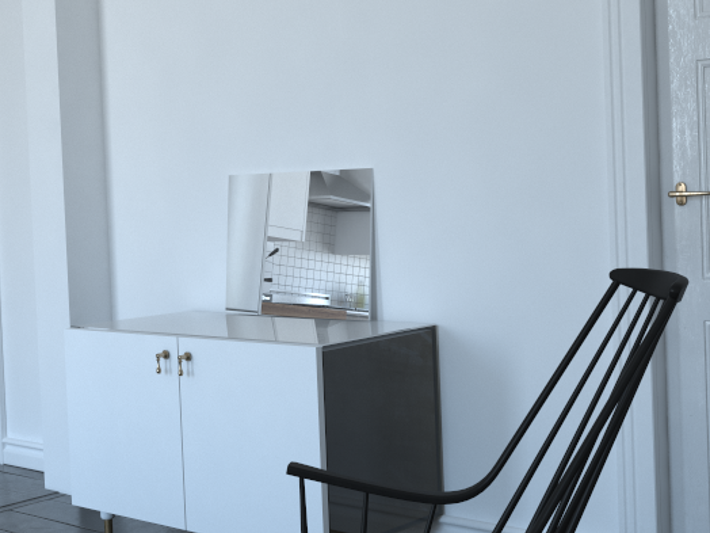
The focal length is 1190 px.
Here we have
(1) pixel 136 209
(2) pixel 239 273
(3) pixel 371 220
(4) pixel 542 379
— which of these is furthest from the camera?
(1) pixel 136 209

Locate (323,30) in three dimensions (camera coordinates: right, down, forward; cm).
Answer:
(-11, -80, 405)

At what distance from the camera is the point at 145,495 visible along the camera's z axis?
156 inches

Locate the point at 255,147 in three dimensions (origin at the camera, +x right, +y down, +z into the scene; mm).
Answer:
(-356, -429, 4316)

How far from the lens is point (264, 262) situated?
428 centimetres

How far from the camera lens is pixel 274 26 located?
4208mm

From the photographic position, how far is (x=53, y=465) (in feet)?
16.2

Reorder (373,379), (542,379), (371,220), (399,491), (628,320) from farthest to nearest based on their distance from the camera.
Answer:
(373,379) → (371,220) → (542,379) → (628,320) → (399,491)

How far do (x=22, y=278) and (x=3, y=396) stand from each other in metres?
0.56

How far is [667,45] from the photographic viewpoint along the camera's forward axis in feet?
10.7

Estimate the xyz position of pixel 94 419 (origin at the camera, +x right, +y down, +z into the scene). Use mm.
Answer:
(-874, 514, 4127)

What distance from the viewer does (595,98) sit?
11.0 feet

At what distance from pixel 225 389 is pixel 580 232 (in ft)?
3.84

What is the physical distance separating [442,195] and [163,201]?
137cm

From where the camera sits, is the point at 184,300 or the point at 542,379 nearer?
the point at 542,379

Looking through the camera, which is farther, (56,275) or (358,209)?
(56,275)

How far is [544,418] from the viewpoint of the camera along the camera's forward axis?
3.57 m

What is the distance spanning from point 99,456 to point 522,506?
4.75ft

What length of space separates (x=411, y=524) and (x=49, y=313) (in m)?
1.82

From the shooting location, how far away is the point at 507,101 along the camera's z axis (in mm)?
3567

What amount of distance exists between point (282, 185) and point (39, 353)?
140cm

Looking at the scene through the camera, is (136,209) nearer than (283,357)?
No

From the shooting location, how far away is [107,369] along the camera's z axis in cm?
406
